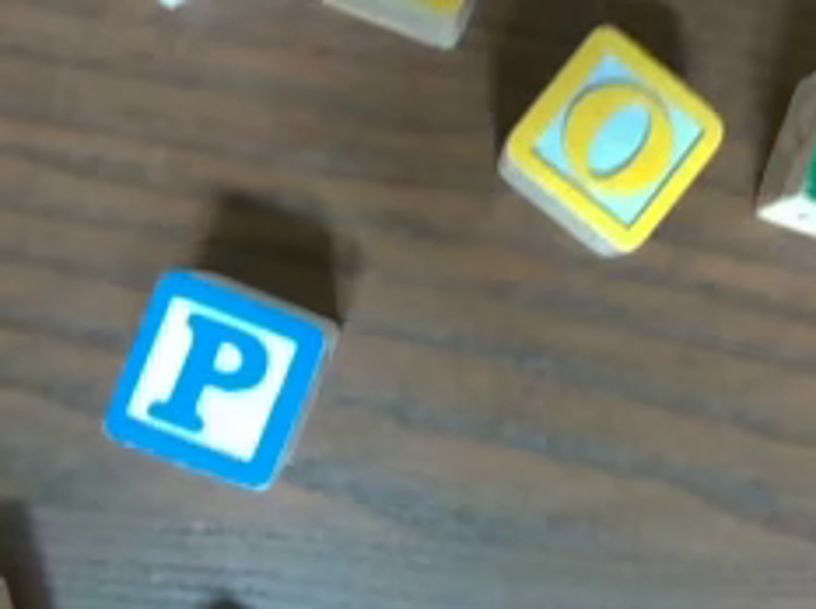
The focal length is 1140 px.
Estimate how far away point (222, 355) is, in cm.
19.4
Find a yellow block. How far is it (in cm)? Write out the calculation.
Position in the image: (611, 141)
Edge pixels: (547, 92), (678, 197)
Apparent size = √((678 − 547)² + (197 − 92)²) = 168 px
Physical size ≈ 3.0 cm
Distance from the camera = focal length × physical size / apparent size = 1140 × 3.0 / 168 = 20.4 cm
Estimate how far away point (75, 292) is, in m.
0.22
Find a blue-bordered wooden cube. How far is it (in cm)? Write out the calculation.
Position in the image: (232, 351)
Edge pixels: (185, 468), (253, 292)
Apparent size = √((253 − 185)² + (468 − 292)²) = 189 px
Physical size ≈ 3.2 cm
Distance from the camera = focal length × physical size / apparent size = 1140 × 3.2 / 189 = 19.3 cm
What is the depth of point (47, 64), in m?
0.22
